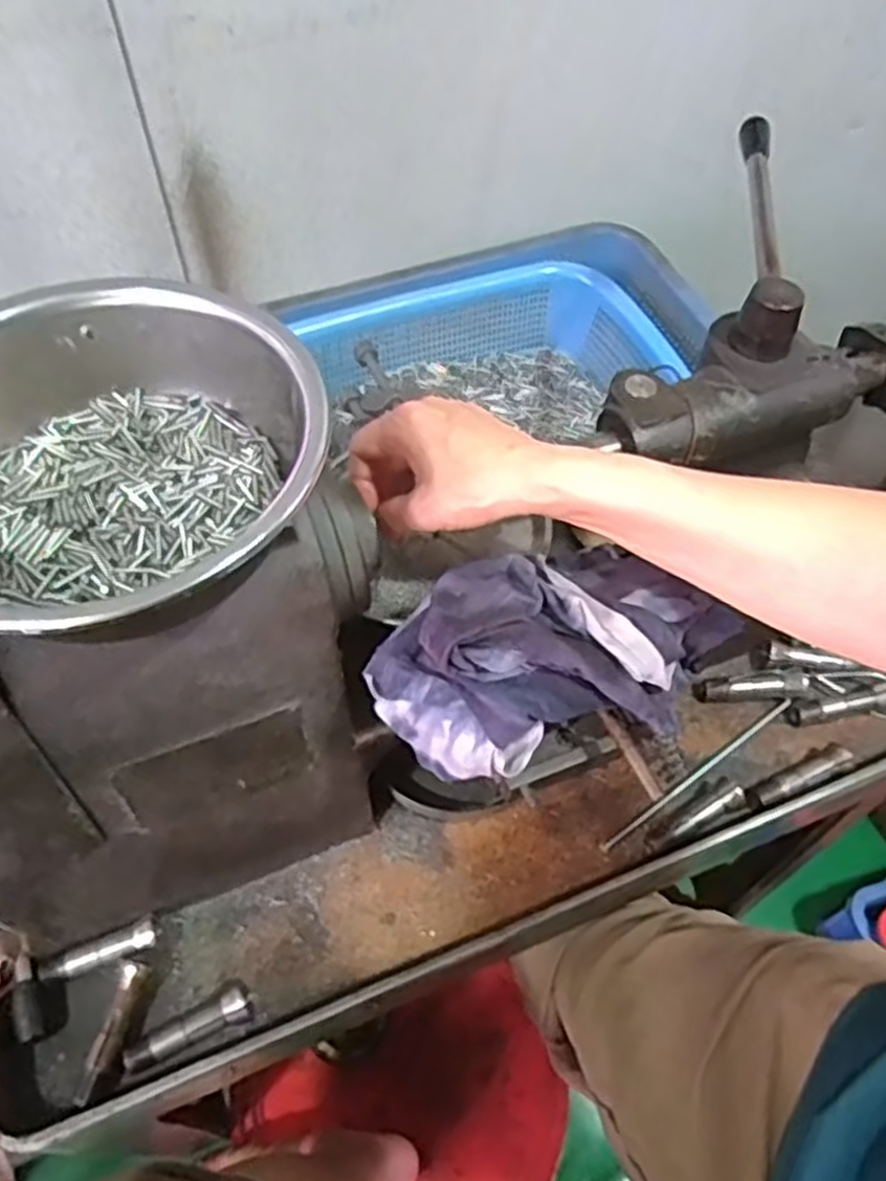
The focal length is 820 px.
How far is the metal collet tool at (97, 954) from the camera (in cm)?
51.1
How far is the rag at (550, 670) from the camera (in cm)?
40.2
